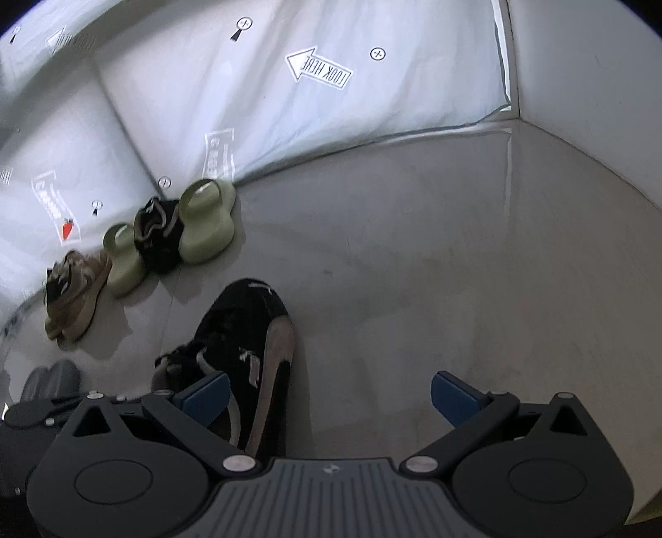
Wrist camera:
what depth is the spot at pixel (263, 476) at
around 5.3 cm

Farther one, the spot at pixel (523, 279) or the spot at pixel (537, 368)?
the spot at pixel (523, 279)

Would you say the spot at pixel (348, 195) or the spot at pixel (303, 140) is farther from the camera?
the spot at pixel (303, 140)

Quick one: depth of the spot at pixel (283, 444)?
around 23.3 cm

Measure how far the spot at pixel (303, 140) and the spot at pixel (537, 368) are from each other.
around 58.1 cm

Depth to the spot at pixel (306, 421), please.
around 24.7 cm

